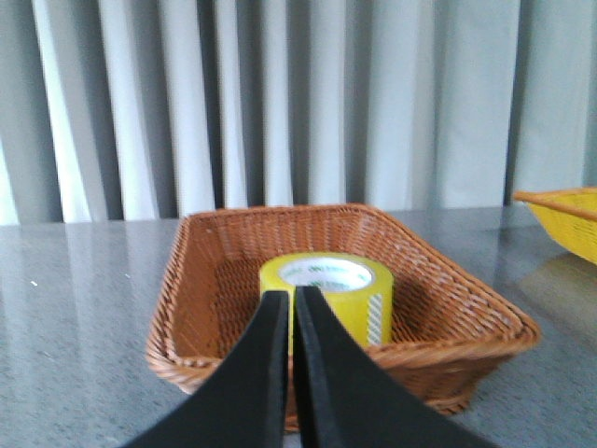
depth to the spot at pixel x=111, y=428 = 29 centimeters.
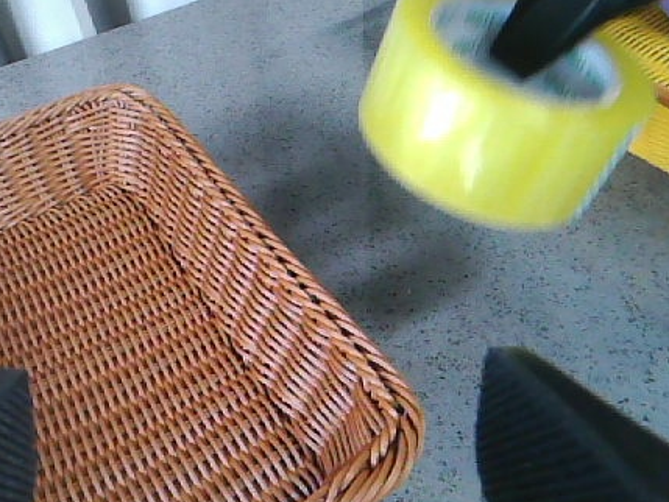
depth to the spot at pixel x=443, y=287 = 44 centimeters.
